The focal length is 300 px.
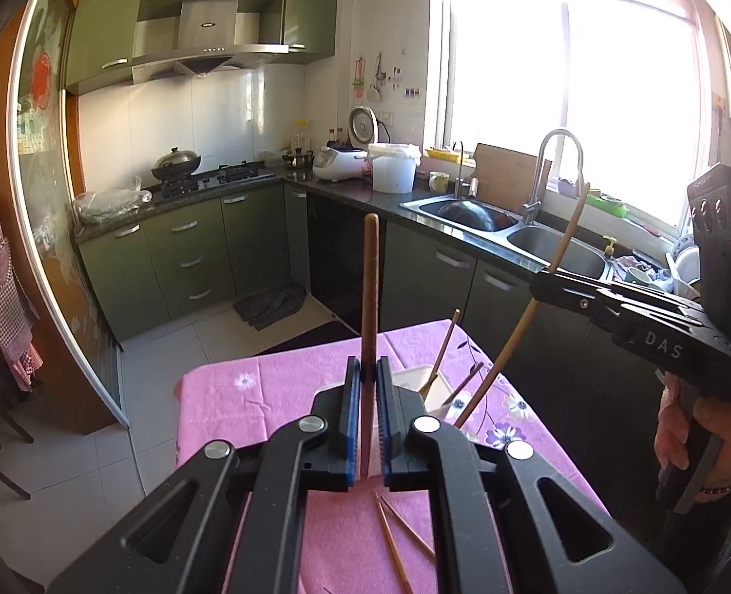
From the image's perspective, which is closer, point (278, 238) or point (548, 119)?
point (548, 119)

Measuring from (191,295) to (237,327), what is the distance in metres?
0.353

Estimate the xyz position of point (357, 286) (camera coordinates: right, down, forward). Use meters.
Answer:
(-0.039, -0.049, 1.446)

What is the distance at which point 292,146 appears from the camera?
2016 millimetres

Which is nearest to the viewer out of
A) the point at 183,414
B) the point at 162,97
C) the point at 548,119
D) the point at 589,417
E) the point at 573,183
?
the point at 183,414

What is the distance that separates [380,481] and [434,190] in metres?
1.306

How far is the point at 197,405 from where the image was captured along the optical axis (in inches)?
17.29

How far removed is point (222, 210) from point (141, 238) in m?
0.496

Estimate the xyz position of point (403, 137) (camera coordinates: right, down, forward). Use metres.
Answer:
(0.219, -0.921, 1.553)

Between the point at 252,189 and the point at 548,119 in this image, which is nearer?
the point at 548,119

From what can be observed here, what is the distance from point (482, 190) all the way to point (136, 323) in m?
2.026

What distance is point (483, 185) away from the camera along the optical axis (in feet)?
4.085

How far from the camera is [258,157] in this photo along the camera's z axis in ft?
6.465

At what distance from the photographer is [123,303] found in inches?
51.05

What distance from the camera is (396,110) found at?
59.07 inches

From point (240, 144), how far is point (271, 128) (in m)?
0.274

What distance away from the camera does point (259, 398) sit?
1.542ft

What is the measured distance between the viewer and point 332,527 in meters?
0.298

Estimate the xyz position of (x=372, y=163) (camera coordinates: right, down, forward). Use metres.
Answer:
(0.030, -0.607, 1.271)

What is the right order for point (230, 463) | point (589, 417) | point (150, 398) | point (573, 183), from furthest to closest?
point (150, 398)
point (573, 183)
point (589, 417)
point (230, 463)

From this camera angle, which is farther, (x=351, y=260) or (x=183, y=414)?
(x=351, y=260)

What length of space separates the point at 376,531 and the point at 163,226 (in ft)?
5.327

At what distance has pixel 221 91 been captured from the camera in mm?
1544
